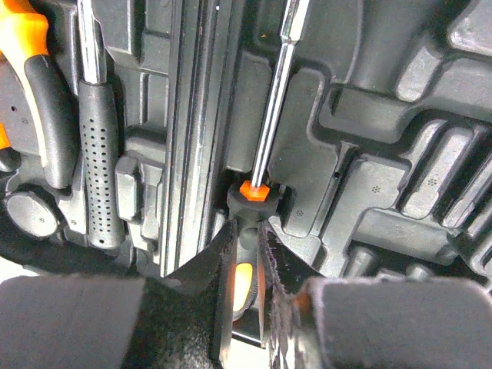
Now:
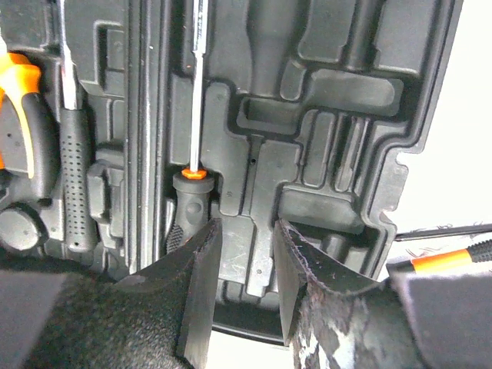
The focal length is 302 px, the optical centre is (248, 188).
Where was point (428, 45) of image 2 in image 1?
out of view
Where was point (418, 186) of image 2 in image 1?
out of view
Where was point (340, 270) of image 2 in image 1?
on the gripper
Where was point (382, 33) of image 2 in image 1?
out of view
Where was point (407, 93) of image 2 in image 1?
out of view
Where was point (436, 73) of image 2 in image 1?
out of view
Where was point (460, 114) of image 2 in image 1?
out of view
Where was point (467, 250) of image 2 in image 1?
out of view
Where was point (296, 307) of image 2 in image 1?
on the gripper
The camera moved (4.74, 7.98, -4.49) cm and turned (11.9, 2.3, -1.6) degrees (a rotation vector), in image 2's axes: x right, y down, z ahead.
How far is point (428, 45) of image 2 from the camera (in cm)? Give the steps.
In image 1: out of view, so can't triangulate
Depth ≈ 14.0 cm
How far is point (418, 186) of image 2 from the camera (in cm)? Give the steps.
In image 1: out of view, so can't triangulate
Depth ≈ 18.8 cm
